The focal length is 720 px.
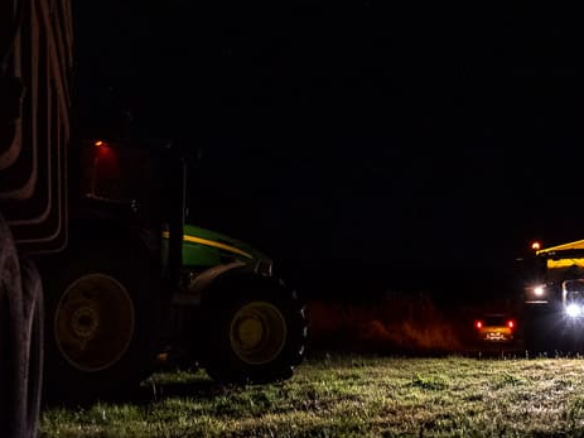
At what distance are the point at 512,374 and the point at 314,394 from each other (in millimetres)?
3451

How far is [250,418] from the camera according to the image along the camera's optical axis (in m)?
5.56

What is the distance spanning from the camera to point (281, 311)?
8.13 metres

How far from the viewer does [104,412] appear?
5.49m

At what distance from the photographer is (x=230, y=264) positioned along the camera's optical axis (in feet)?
26.8

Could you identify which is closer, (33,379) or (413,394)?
(33,379)

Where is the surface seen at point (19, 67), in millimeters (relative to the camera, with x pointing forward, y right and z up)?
(2454, -942, 523)

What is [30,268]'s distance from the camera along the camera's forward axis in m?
3.48

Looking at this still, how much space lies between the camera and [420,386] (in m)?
7.91

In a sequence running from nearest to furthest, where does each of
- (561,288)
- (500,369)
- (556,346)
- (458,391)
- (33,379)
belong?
(33,379) < (458,391) < (500,369) < (556,346) < (561,288)

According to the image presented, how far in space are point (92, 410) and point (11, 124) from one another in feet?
13.0

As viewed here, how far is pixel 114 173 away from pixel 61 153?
264 cm

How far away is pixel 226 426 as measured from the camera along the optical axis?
5.12 m

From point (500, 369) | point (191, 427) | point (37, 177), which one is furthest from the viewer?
point (500, 369)

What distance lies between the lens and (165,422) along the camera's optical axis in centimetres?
531

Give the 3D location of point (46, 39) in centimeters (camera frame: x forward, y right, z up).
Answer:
(339, -117, 85)

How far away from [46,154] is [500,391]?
5.51 metres

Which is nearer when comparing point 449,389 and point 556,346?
point 449,389

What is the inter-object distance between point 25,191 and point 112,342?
385cm

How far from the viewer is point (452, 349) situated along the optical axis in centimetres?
1699

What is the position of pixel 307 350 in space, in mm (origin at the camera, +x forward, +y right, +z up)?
(14798, 307, -2727)

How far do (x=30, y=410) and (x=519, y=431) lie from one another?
10.4 feet

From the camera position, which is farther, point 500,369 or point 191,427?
point 500,369
